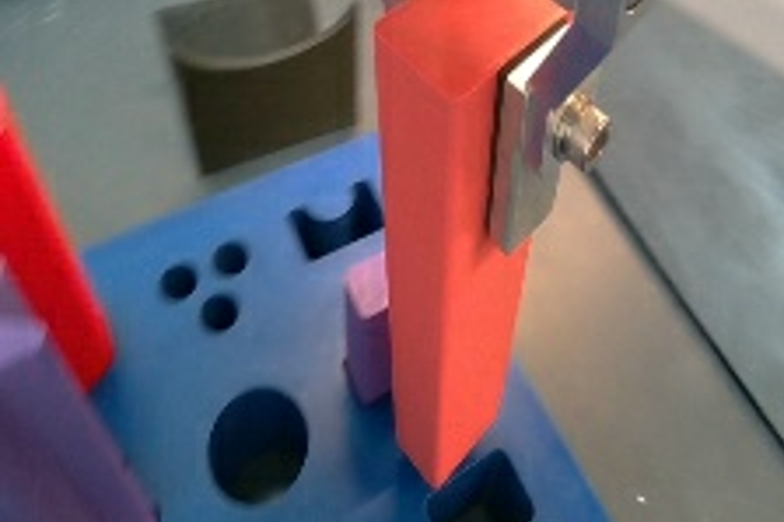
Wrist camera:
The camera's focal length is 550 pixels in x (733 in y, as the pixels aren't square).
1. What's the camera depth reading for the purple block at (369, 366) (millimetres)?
237
